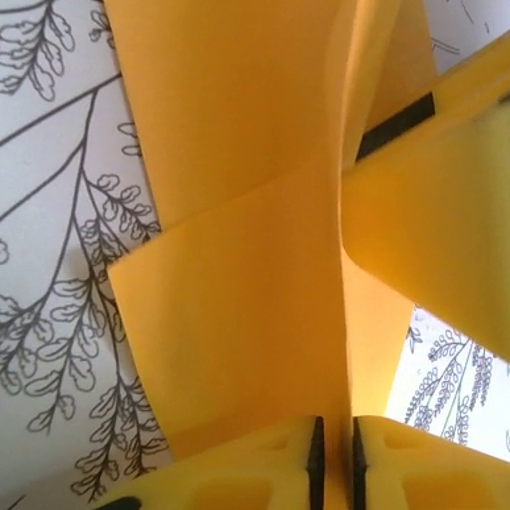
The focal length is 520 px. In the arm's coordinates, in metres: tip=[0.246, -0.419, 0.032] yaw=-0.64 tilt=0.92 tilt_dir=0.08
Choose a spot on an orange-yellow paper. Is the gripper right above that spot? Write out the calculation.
Orange-yellow paper: at (252, 34)
Spot straight below the gripper: (338, 437)
Gap right in the picture ≈ -0.012 m
Gap up in the picture ≈ 0.077 m
Picture right, in the arm's axes = (cos(yaw), sin(yaw)) = (cos(-0.64), sin(-0.64)) = (0.802, -0.597)
Picture up, in the arm's axes = (-sin(yaw), cos(yaw)) = (0.597, 0.802)
Move = gap right · picture right + gap up · picture up = -0.012 · (0.802, -0.597) + 0.077 · (0.597, 0.802) = (0.036, 0.069) m
Goal = tip + move = (0.246, -0.419) + (0.036, 0.069) = (0.282, -0.350) m
Length of the move = √(0.036² + 0.069²) = 0.078 m
Lined up (within 0.02 m)? 0.078 ≥ 0.02, so no
